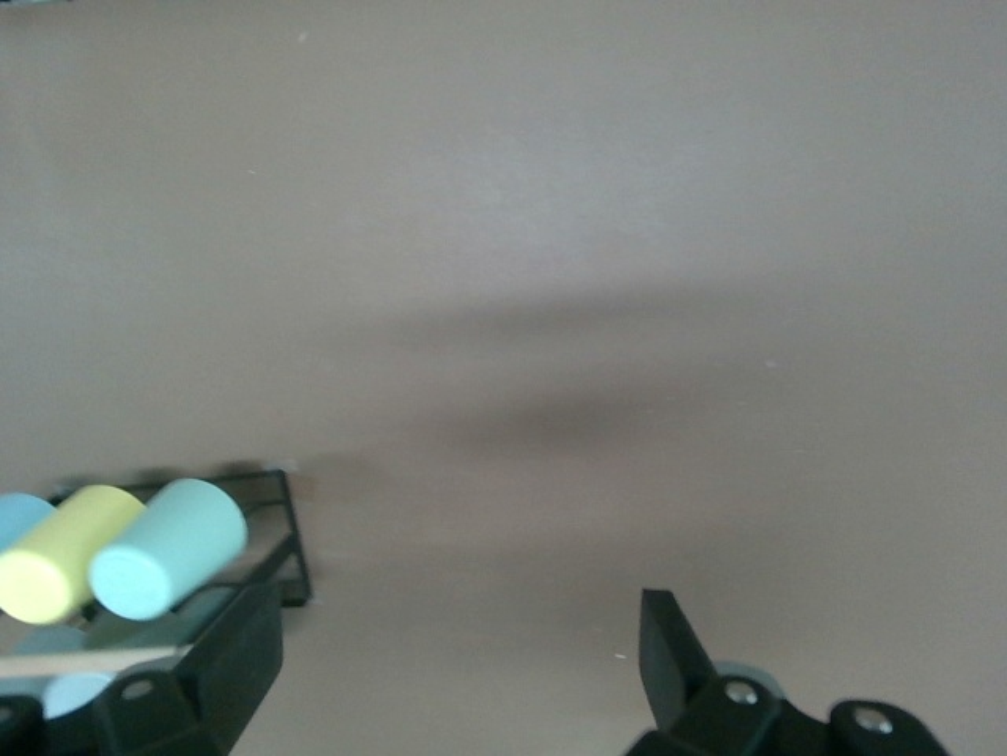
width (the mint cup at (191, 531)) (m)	0.064
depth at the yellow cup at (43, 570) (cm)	40.1
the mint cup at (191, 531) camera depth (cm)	42.9
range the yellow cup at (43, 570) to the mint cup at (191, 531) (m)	0.091
